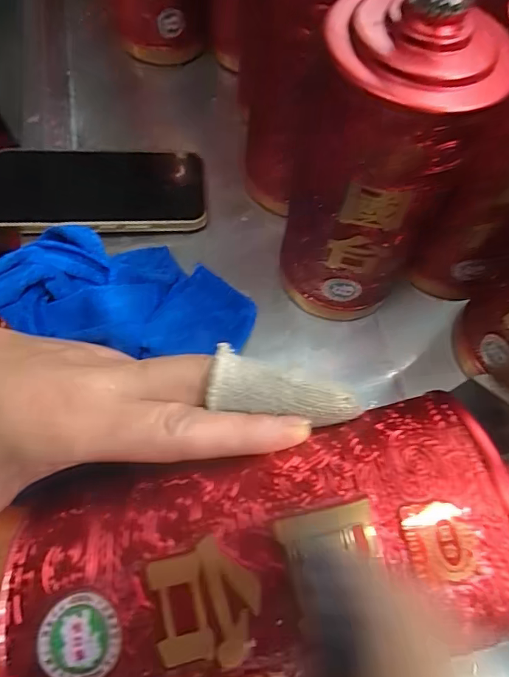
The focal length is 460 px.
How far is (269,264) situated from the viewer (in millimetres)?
347

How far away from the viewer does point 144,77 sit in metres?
0.445

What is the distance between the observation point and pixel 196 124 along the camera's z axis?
43.7cm

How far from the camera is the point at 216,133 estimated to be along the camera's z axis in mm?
423

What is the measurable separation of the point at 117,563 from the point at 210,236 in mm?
263

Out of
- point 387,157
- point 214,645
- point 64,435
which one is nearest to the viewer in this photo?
point 214,645

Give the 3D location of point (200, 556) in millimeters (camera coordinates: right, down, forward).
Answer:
(-16, 64, 139)

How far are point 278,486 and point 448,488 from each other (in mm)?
51

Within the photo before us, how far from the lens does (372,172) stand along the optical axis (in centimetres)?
20.0

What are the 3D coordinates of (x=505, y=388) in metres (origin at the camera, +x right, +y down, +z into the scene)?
(0.112, 0.022, 0.202)

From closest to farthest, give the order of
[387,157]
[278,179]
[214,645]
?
[214,645] → [387,157] → [278,179]

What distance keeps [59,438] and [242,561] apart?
0.071 metres

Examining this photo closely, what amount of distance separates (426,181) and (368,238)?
44 millimetres

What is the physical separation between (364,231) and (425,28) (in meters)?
0.092

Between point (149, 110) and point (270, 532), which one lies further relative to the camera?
point (149, 110)

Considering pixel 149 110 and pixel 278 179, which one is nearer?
pixel 278 179

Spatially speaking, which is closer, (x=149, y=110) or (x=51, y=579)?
(x=51, y=579)

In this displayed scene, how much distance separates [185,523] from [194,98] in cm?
41.7

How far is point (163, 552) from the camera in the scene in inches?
5.62

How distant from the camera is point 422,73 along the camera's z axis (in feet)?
0.566

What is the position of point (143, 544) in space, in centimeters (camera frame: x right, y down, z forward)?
(-3.4, 6.3, 14.5)

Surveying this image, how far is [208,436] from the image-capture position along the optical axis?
15.8cm

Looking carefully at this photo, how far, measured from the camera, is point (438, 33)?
0.171m
